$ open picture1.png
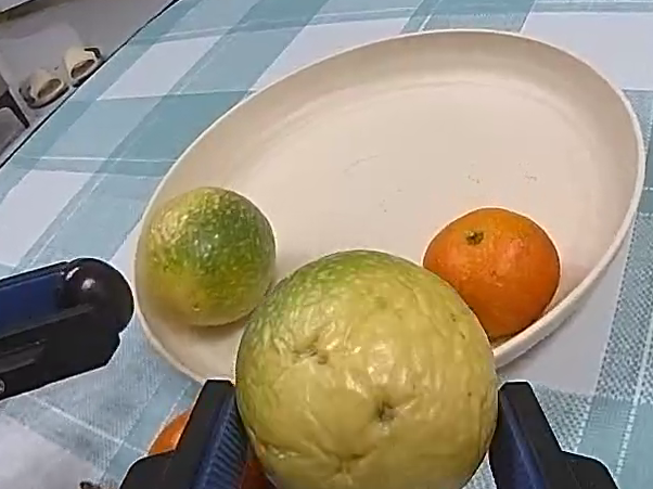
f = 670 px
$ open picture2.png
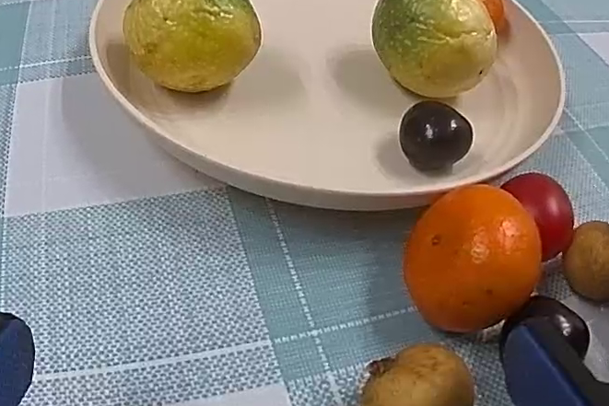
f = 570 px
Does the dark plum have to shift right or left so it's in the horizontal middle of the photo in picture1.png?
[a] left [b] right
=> [b]
